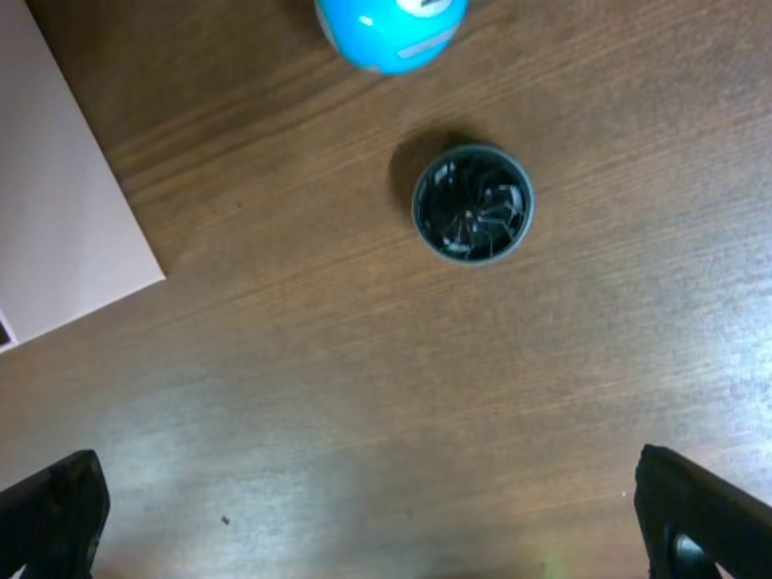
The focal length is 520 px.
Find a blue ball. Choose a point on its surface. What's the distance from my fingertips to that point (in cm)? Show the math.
Where the fingertips would meet: pixel (356, 479), depth ≈ 9.5 cm
Blue ball: pixel (388, 34), depth ≈ 19.3 cm
Forward = object depth - fingertip depth = 19.3 - 9.5 = 9.8 cm
Right of the fingertips ≈ 1.2 cm
Down from the fingertips ≈ -12.9 cm
Total distance = √(forward² + right² + down²) = √(9.8² + 1.2² + (-12.9)²) = 16.2 cm
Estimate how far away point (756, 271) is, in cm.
22.8
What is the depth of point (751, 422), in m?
0.248
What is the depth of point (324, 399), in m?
0.312
